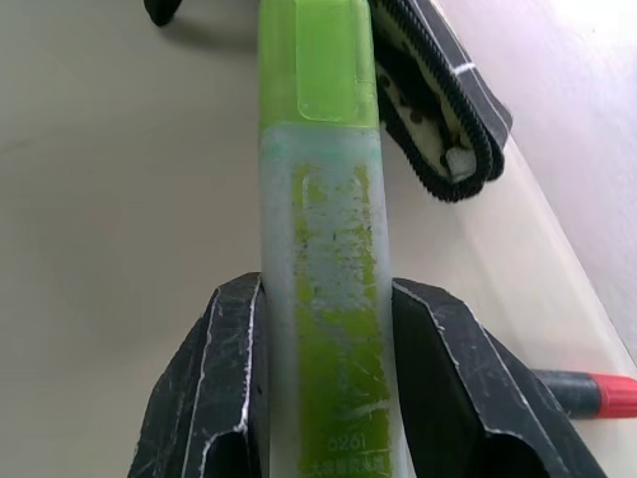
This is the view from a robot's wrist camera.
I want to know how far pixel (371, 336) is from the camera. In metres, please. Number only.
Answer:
0.087
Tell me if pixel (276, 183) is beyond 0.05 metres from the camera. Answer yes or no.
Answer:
yes
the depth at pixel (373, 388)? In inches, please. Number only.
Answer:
3.3
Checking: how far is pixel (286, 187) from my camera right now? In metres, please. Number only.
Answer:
0.091
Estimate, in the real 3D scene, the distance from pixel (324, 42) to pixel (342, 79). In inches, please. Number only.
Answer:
0.3
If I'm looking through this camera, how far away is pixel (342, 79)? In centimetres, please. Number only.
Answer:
10.0
